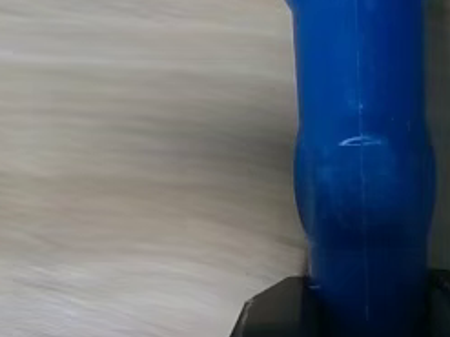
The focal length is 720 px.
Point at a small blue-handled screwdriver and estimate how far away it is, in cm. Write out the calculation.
Location: (361, 86)
Edges: (299, 110), (423, 110)
Span in pixels = 423 - 299 = 124 px
True span ≈ 1.6 cm
Depth = focal length * true span / span in pixels = 720 * 1.6 / 124 = 9.3 cm
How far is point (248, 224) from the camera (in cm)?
11.4
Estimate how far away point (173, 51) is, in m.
0.12
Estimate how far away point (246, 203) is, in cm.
11.4
